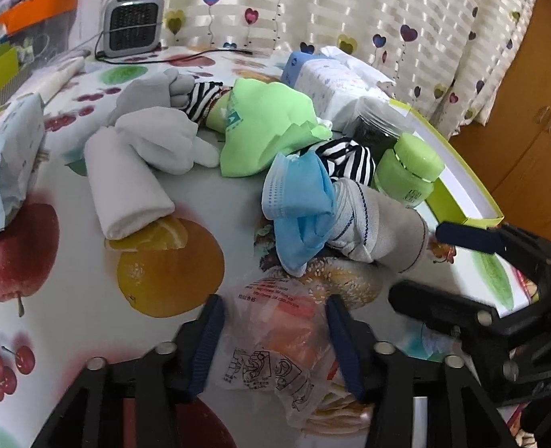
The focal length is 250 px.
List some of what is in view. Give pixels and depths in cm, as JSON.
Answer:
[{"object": "table", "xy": [74, 316], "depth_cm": 9.4}, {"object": "crinkly plastic bag", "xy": [273, 349], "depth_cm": 10.4}]

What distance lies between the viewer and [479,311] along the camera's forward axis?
7.0 cm

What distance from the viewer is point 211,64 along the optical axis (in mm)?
349

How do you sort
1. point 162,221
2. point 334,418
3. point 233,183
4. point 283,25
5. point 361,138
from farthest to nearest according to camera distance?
point 283,25 > point 361,138 > point 233,183 > point 162,221 > point 334,418

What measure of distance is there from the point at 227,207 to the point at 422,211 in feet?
0.667

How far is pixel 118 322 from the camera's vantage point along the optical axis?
4.02 inches

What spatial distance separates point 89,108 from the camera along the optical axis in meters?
0.205

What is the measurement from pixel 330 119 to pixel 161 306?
0.251 metres

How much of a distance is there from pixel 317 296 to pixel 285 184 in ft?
0.232

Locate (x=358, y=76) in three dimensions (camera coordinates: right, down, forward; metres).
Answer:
(0.101, -0.181, 0.251)

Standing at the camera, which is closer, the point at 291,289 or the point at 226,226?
the point at 291,289

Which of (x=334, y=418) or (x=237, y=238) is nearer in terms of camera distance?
(x=334, y=418)

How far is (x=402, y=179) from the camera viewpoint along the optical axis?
0.197 meters

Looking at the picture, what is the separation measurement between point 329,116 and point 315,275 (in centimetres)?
19.0

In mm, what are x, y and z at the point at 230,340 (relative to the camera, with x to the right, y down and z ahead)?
(-22, 57, 111)

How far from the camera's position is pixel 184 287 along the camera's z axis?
125 mm

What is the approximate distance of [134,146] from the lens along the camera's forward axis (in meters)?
0.138

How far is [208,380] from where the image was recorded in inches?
3.90
